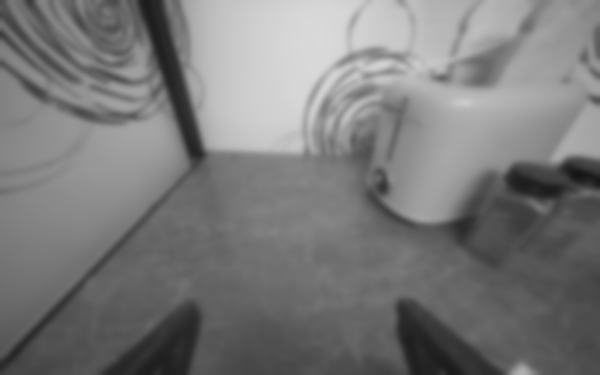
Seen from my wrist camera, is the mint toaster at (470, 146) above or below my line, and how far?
Approximately 28 mm up.

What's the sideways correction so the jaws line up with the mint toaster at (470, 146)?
Probably 179 mm to the right.

